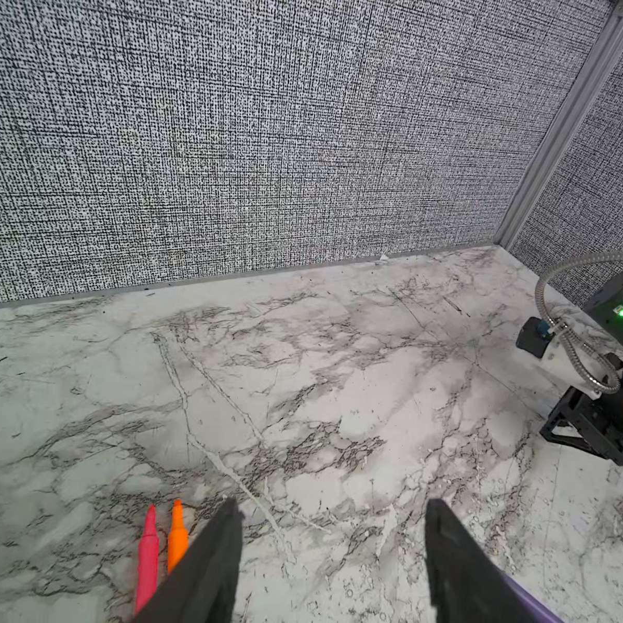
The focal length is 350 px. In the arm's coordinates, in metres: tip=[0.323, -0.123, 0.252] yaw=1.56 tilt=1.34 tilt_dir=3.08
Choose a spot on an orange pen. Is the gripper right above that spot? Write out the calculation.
Orange pen: pixel (177, 535)
Going straight down, the gripper lands: below the picture
Error right in the picture ≈ -0.080 m
Error up in the picture ≈ 0.068 m
Picture right, in the arm's axes = (cos(yaw), sin(yaw)) = (cos(1.56), sin(1.56)) = (0.011, 1.000)
Picture up, in the arm's axes = (-sin(yaw), cos(yaw)) = (-1.000, 0.011)
Move = error right × picture right + error up × picture up = -0.080 × (0.011, 1.000) + 0.068 × (-1.000, 0.011) = (-0.069, -0.079) m
New position = tip + move = (0.323, -0.123) + (-0.069, -0.079) = (0.254, -0.202) m
Distance to move = √((-0.069)² + (-0.079)²) = 0.105 m
Lined up (within 0.02 m)? 0.105 ≥ 0.02, so no
